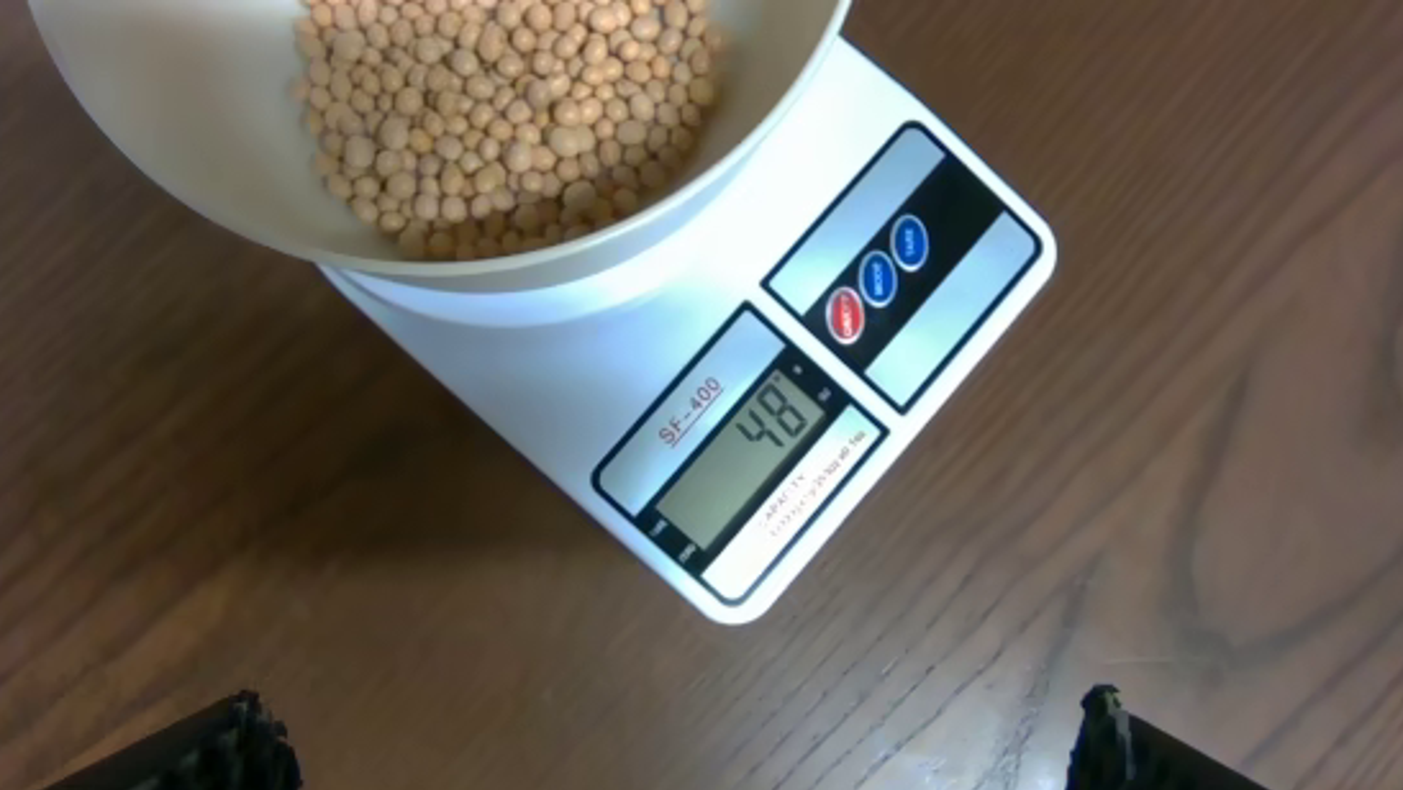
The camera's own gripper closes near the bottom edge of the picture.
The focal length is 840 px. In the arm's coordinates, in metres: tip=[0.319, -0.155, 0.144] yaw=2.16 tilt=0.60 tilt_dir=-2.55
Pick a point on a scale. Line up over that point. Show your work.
Scale: at (732, 488)
Going straight down, the gripper lands at: (683, 648)
Error right in the image ≈ 0.013 m
Error up in the image ≈ 0.046 m
Image right, in the arm's axes = (cos(yaw), sin(yaw)) = (cos(2.16), sin(2.16)) = (-0.556, 0.831)
Image up, in the arm's axes = (-sin(yaw), cos(yaw)) = (-0.831, -0.556)
Move = error right × image right + error up × image up = 0.013 × (-0.556, 0.831) + 0.046 × (-0.831, -0.556) = (-0.045, -0.015) m
Goal = tip + move = (0.319, -0.155) + (-0.045, -0.015) = (0.274, -0.170) m
Length of the move = √((-0.045)² + (-0.015)²) = 0.047 m
Already lined up (within 0.02 m)? 0.047 ≥ 0.02, so no
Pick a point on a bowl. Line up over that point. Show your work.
Bowl: at (706, 180)
Going straight down, the gripper lands at: (683, 648)
Error right in the image ≈ 0.003 m
Error up in the image ≈ 0.094 m
Image right, in the arm's axes = (cos(yaw), sin(yaw)) = (cos(2.16), sin(2.16)) = (-0.556, 0.831)
Image up, in the arm's axes = (-sin(yaw), cos(yaw)) = (-0.831, -0.556)
Move = error right × image right + error up × image up = 0.003 × (-0.556, 0.831) + 0.094 × (-0.831, -0.556) = (-0.080, -0.050) m
Goal = tip + move = (0.319, -0.155) + (-0.080, -0.050) = (0.239, -0.205) m
Length of the move = √((-0.080)² + (-0.050)²) = 0.094 m
Already lined up (within 0.02 m)? 0.094 ≥ 0.02, so no
